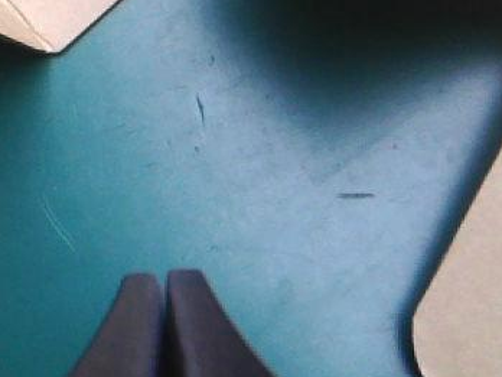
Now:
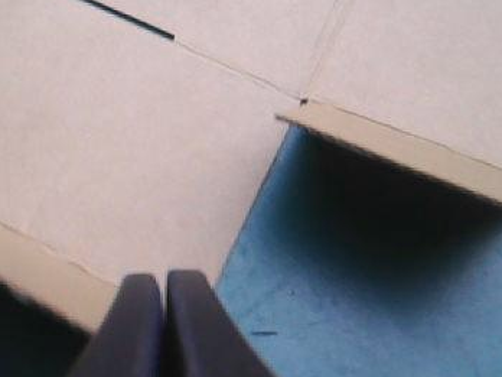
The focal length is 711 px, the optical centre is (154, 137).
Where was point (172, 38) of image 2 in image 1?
out of view
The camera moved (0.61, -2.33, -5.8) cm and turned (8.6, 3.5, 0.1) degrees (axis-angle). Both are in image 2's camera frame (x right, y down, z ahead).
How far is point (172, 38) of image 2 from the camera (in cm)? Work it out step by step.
Same point in image 1: out of view, so can't triangulate
Estimated depth ≈ 30.7 cm
